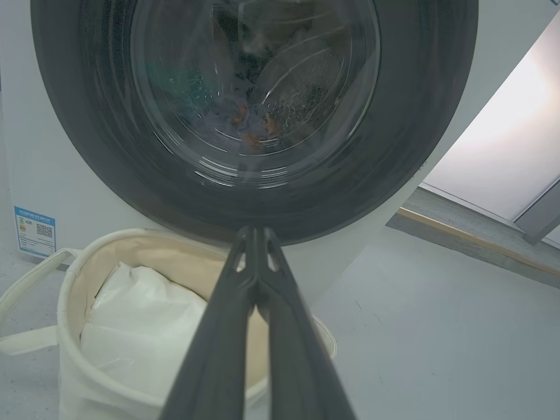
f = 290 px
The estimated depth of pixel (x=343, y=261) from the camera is 572mm.
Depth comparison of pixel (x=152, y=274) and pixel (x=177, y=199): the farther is pixel (x=152, y=274).
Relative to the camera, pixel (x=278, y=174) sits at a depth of 471mm.
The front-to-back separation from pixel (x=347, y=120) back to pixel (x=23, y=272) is 115mm.
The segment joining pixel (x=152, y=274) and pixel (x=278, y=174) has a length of 288mm.
